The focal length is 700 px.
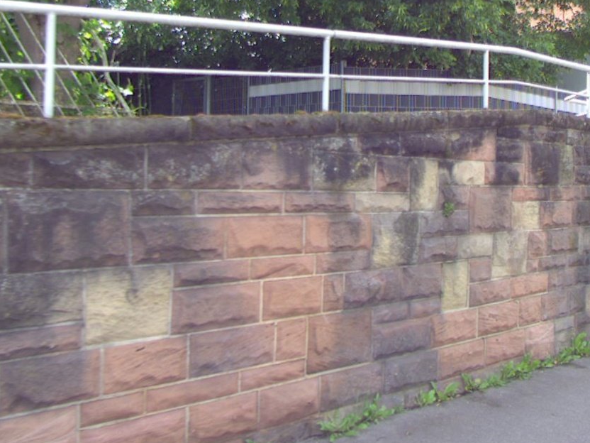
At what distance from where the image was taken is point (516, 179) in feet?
16.1

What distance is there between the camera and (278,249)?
3.52 metres

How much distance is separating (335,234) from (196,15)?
1.30 m

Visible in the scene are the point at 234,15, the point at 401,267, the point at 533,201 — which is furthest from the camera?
the point at 533,201

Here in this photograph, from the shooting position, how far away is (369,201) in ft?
13.0

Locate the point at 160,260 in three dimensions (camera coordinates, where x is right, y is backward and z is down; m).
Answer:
(-0.59, -3.09, 0.16)

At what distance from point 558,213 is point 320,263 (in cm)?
246

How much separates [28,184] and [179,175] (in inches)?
26.3

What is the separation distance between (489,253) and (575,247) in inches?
46.4

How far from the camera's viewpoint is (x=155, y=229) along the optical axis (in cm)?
302

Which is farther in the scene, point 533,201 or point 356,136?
point 533,201

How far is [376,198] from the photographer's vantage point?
3.97m

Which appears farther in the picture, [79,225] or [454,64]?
[454,64]

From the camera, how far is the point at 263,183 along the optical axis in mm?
3430

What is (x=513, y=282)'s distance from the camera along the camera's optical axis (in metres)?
4.89

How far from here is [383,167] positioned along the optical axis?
399cm

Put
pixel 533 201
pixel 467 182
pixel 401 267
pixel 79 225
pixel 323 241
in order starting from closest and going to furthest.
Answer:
pixel 79 225 → pixel 323 241 → pixel 401 267 → pixel 467 182 → pixel 533 201

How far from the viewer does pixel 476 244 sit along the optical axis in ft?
15.2

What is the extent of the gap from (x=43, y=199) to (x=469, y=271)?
9.35 ft

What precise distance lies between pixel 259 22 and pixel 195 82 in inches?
441

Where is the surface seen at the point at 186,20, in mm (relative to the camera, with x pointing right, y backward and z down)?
(-510, -3255, -903)

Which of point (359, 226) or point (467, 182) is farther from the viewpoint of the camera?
point (467, 182)

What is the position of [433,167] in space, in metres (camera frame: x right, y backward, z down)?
(0.85, -4.27, -0.32)
